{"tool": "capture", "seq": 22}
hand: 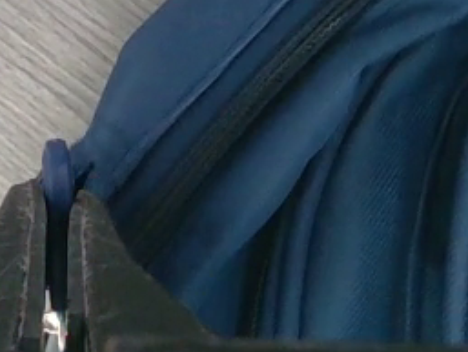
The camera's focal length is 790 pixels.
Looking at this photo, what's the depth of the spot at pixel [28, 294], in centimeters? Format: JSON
{"result_cm": 9}
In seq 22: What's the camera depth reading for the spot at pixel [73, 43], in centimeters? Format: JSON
{"result_cm": 24}
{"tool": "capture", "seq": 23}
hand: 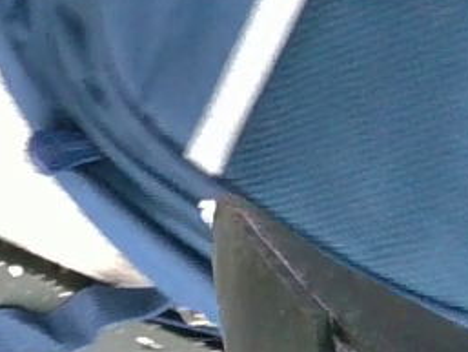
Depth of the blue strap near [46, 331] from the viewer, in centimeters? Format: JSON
{"result_cm": 35}
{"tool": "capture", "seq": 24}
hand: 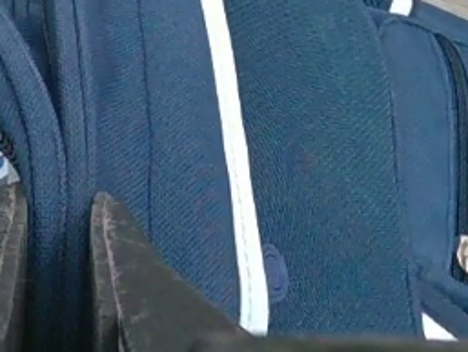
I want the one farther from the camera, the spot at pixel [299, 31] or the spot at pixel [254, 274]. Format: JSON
{"result": "spot at pixel [299, 31]"}
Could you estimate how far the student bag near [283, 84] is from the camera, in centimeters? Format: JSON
{"result_cm": 21}
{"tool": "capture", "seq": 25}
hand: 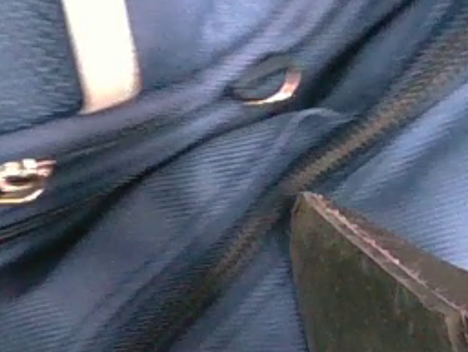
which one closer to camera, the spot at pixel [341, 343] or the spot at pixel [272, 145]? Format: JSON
{"result": "spot at pixel [341, 343]"}
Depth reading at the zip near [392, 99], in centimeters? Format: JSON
{"result_cm": 16}
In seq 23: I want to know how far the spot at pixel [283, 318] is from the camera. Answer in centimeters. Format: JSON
{"result_cm": 11}
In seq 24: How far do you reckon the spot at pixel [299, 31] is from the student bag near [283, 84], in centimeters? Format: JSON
{"result_cm": 2}
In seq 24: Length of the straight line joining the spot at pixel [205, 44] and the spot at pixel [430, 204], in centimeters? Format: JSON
{"result_cm": 17}
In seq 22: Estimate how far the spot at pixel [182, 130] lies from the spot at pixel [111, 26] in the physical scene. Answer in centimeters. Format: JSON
{"result_cm": 9}
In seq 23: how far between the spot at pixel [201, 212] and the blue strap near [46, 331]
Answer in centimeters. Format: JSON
{"result_cm": 15}
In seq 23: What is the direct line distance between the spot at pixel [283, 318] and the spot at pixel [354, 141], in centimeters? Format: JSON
{"result_cm": 11}
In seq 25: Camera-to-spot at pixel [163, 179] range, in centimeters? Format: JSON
{"result_cm": 16}
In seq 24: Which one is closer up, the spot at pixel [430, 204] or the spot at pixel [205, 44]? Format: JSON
{"result": "spot at pixel [205, 44]"}
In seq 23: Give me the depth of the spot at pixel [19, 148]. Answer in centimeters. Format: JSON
{"result_cm": 32}
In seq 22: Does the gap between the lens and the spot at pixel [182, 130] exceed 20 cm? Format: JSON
{"result": false}
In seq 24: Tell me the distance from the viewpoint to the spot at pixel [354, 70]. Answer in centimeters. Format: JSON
{"result_cm": 22}
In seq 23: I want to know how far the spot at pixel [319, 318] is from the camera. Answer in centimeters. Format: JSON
{"result_cm": 9}
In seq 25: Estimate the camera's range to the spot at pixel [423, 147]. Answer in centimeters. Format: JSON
{"result_cm": 16}
